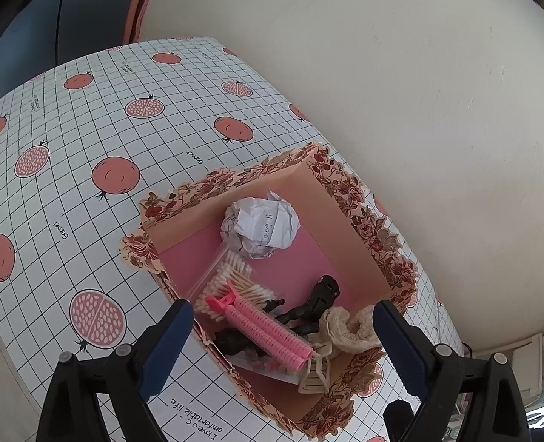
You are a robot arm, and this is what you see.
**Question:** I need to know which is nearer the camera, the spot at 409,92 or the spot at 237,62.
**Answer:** the spot at 409,92

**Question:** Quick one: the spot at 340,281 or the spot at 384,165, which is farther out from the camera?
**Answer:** the spot at 384,165

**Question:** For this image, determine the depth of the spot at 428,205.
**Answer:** 468 millimeters

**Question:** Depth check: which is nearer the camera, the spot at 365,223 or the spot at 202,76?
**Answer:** the spot at 365,223

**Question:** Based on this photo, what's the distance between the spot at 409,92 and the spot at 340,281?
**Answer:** 427 millimeters

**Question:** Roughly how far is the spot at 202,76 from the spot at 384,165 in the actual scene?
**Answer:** 476 millimeters

